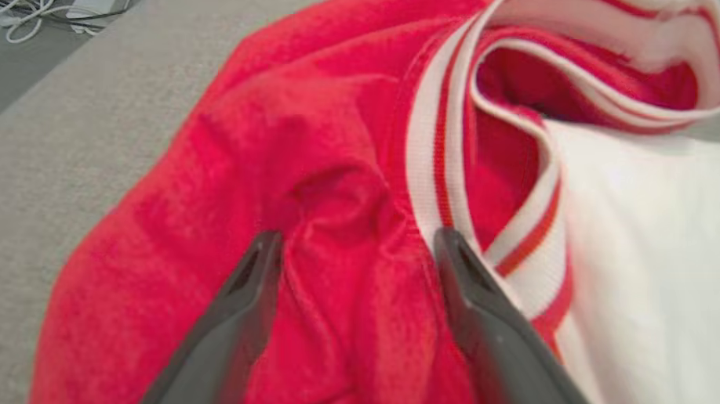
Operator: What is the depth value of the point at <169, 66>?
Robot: 19.4 cm.
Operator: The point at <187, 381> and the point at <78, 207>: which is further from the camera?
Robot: The more distant is the point at <78, 207>.
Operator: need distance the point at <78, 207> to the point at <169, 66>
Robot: Estimated: 8.9 cm.
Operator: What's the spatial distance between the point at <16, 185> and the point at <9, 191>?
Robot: That's roughly 0.3 cm.
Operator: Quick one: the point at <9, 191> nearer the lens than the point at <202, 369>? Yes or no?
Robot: No.
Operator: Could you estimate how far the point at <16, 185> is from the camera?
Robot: Depth: 14.8 cm.
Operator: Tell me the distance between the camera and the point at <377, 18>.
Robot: Maybe 15.3 cm.
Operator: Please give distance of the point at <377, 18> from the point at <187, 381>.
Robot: About 14.1 cm, straight-line.
